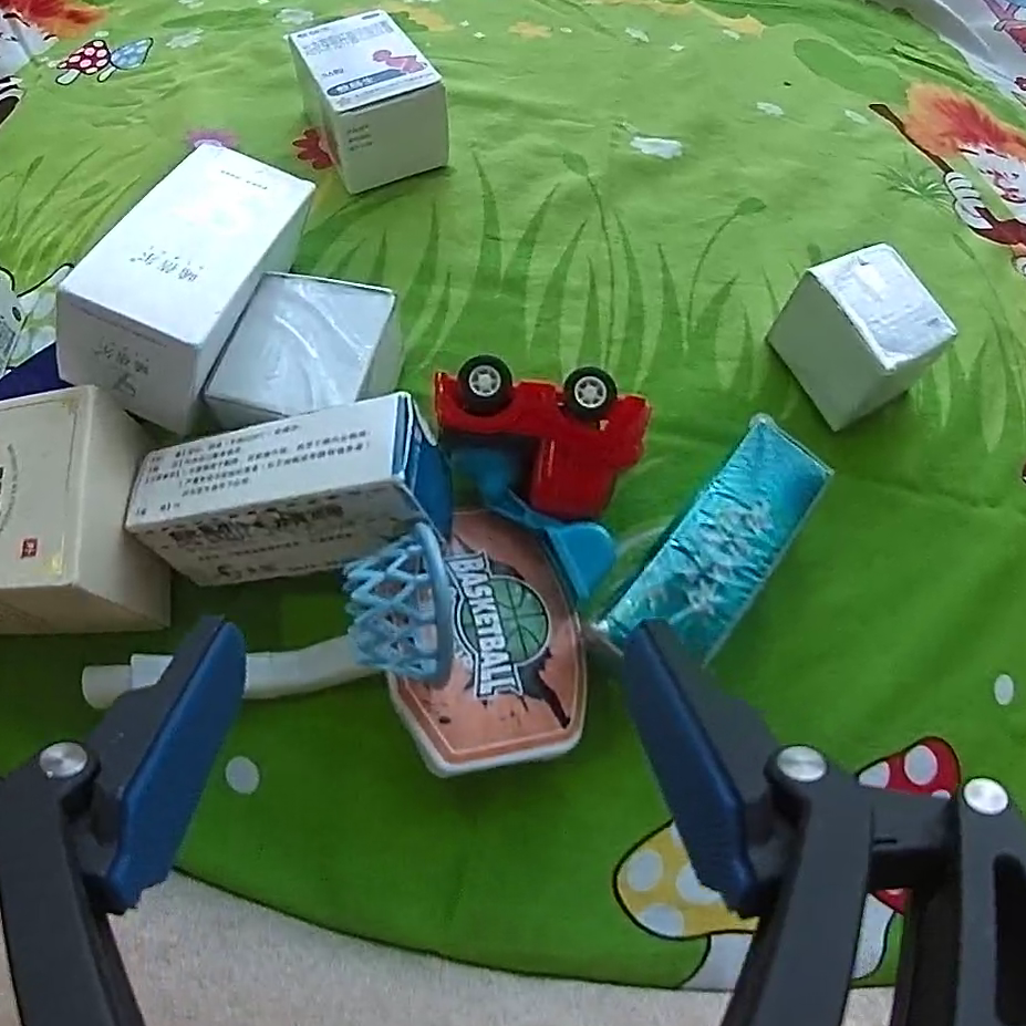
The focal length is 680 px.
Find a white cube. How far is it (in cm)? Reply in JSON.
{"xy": [858, 328], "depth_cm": 16.3}
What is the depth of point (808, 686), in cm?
15.8
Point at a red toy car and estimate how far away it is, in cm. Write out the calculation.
Pixel: (569, 438)
Endpoints: (462, 366), (619, 474)
Size in the image = sqrt((619 - 462)^2 + (474 - 366)^2) = 191 px
Physical size: about 4.6 cm
Depth = focal length * physical size / size in the image = 680 * 4.6 / 191 = 16.4 cm
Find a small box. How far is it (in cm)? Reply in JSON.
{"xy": [379, 103], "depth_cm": 20.8}
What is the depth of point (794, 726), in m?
0.153
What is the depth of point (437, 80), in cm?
20.8
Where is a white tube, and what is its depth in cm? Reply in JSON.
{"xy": [329, 663], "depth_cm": 15.9}
